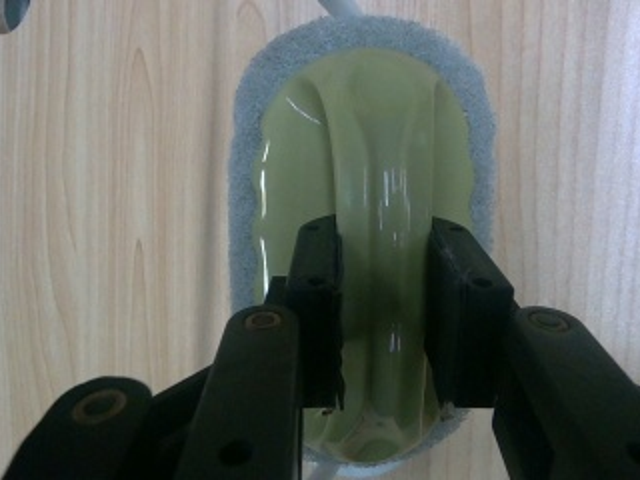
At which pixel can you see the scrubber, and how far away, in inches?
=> (367, 141), 4 in
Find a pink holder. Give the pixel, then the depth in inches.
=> not in frame
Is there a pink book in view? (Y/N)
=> N
